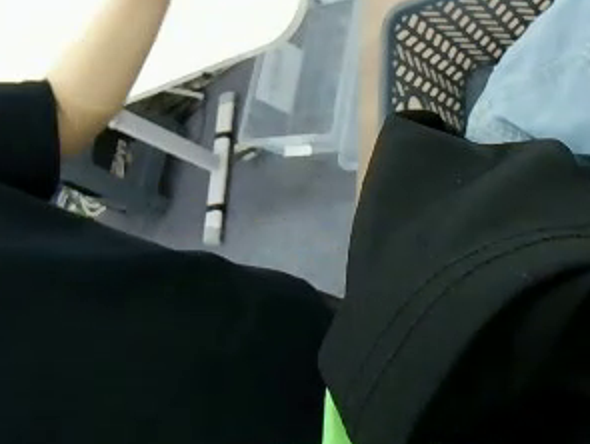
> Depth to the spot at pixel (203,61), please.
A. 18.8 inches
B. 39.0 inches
B
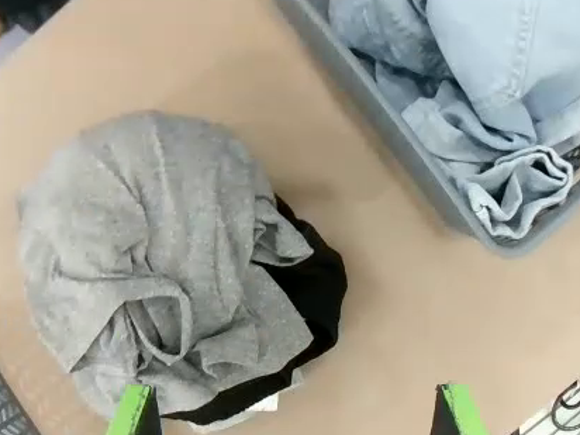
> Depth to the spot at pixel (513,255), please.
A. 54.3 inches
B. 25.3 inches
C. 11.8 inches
C
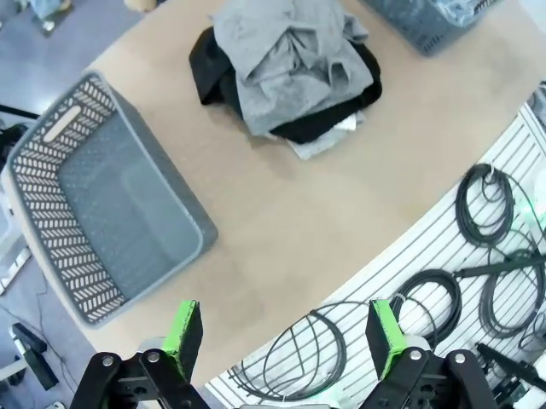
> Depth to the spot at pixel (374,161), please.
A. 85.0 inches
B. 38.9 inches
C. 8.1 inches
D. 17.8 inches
D
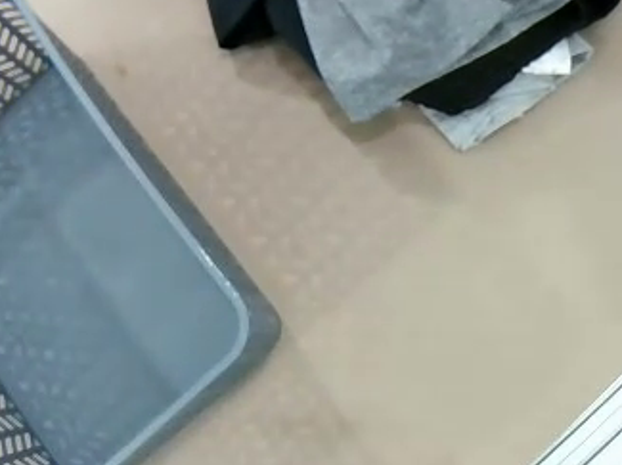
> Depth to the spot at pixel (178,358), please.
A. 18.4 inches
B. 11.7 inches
A
